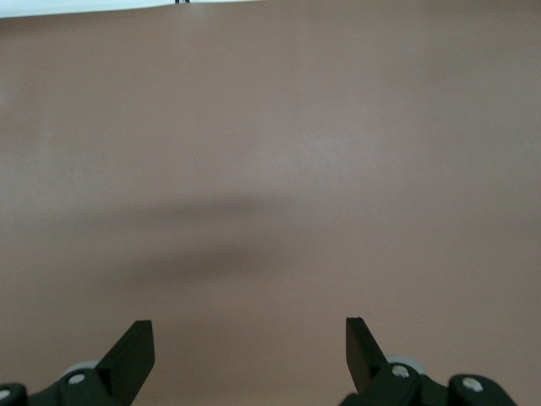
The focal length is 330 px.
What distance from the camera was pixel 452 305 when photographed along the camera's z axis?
1.841 ft

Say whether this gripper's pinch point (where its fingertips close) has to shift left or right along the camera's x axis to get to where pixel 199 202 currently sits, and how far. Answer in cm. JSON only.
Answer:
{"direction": "left", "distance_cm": 10.9}

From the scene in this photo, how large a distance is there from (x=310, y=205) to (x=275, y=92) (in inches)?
7.58

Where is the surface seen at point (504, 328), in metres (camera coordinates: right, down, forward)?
(0.404, 0.217, 0.565)

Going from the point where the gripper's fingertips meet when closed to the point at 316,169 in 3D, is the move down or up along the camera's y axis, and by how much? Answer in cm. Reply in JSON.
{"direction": "up", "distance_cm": 11.7}

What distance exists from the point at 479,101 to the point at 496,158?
0.099 meters

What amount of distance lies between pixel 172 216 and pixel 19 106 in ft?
0.994

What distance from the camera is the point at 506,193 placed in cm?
55.0

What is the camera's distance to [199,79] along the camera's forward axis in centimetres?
52.9

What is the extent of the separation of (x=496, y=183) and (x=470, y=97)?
15.0 centimetres

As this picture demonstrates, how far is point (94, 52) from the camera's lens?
523 mm

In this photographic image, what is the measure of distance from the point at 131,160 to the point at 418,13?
527 mm

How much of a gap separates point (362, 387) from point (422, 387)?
0.088 ft

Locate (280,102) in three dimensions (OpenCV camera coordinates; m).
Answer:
(0.012, -0.166, 0.533)

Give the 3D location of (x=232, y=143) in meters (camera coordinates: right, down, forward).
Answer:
(-0.066, -0.100, 0.536)

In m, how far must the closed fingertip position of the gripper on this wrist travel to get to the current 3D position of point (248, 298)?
0.403

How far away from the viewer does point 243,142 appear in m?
0.537

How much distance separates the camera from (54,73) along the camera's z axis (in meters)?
0.524

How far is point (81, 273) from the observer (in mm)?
546

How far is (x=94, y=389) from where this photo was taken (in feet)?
0.321

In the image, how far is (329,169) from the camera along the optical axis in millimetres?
541

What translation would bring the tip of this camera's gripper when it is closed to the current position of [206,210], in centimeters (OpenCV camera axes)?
(-9.8, -5.0, 37.9)

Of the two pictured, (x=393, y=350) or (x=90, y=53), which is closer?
(x=90, y=53)
